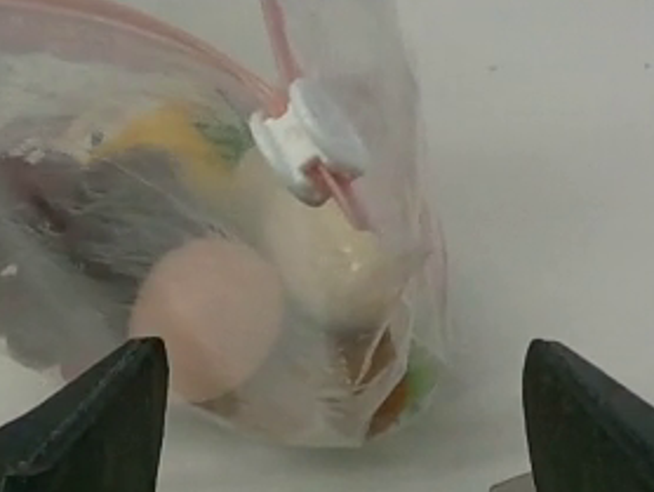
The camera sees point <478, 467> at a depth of 39.1 cm.
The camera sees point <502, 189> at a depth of 47.8 cm.
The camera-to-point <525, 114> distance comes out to 50.8 cm.
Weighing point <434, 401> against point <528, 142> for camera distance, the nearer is point <434, 401>.
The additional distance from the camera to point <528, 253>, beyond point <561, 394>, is 33.1 cm.
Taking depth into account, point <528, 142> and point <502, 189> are 3.7 cm apart.
